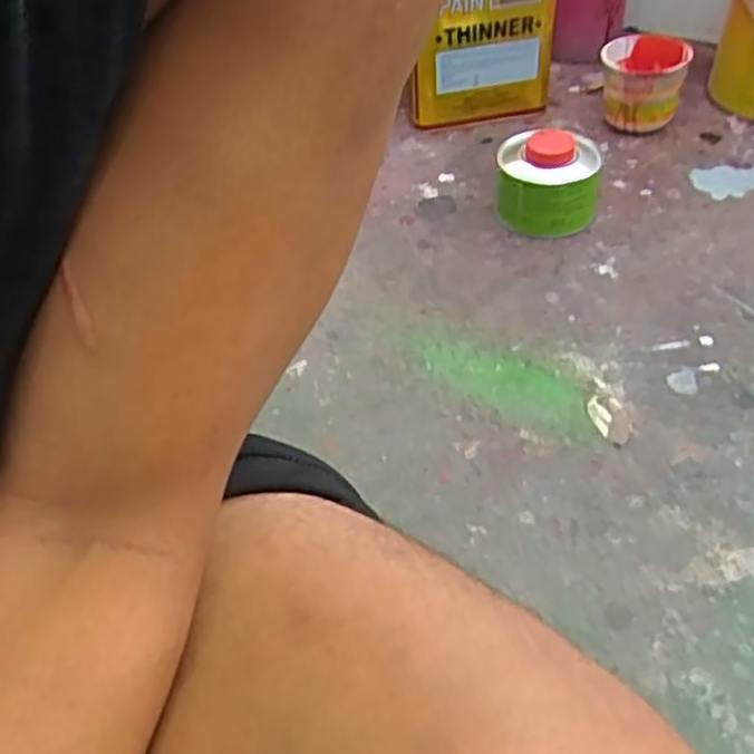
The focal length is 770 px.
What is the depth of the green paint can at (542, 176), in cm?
76.0
